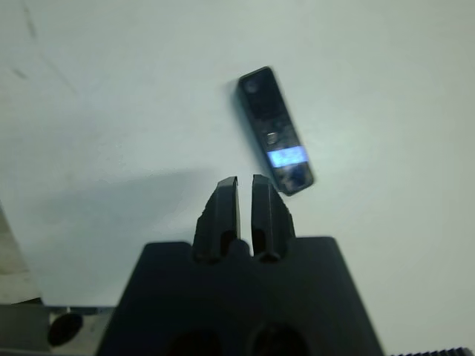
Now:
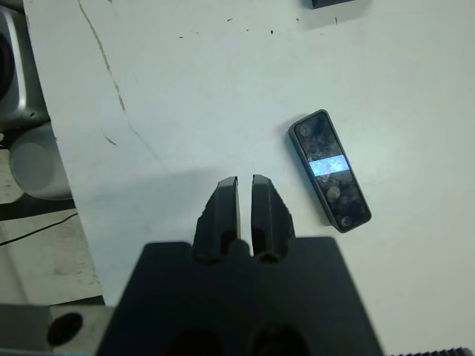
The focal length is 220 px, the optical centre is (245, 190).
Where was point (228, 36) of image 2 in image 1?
out of view
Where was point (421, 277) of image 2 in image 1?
[364, 237]
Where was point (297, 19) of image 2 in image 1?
out of view
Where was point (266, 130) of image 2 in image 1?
[213, 87]
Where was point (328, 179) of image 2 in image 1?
[275, 141]
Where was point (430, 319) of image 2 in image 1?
[374, 278]
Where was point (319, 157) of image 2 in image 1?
[267, 117]
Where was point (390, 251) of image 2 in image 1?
[335, 213]
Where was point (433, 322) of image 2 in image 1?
[377, 282]
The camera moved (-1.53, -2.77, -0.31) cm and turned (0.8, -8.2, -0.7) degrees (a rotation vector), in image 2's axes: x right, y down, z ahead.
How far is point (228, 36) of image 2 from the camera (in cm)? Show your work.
In image 1: out of view, so can't triangulate
Depth by eye: about 15.5 cm
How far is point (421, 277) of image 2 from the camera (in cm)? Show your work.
In image 1: (364, 237)
Lens distortion: small
Corrected for the turn = (364, 237) rotated by (-0.8, 8.2, 0.7) degrees = (408, 247)
Parallax in y = 247 - 277 = -30 px
Pixels from centre = 247 - 190 = 57 px
Depth = (focal length * move down - pixels from centre * move ahead) / parallax = (220 * (-2.77) - 57 * (-0.31)) / (-30) = (-609.4 - (-17.67)) / (-30) = -591.73 / (-30) = 19.7 cm
